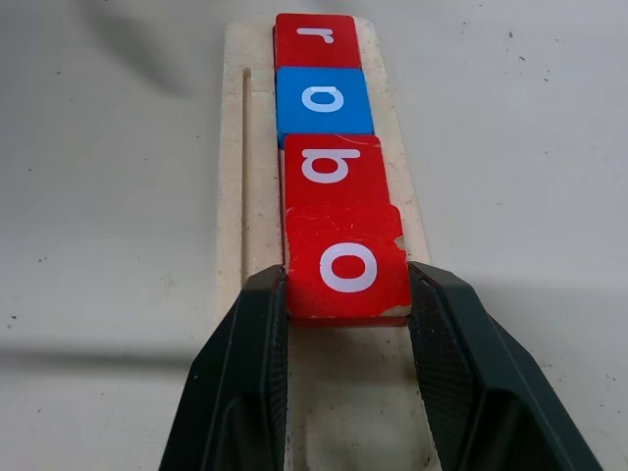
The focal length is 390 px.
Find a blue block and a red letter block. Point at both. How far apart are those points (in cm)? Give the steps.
Blue block: pixel (321, 100), depth ≈ 12.7 cm
Red letter block: pixel (308, 39), depth ≈ 14.0 cm
Difference in the image plane ≈ 2.7 cm
Depth difference = 14.0 − 12.7 = 1.3 cm
Straight-line distance = √(difference in the image plane² + depth difference²) = √(2.7² + 1.3²) = 3.0 cm
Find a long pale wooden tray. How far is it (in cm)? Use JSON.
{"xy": [356, 412], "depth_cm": 9.3}
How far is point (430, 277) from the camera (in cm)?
8.4
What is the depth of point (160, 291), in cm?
10.6
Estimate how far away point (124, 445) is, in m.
0.088
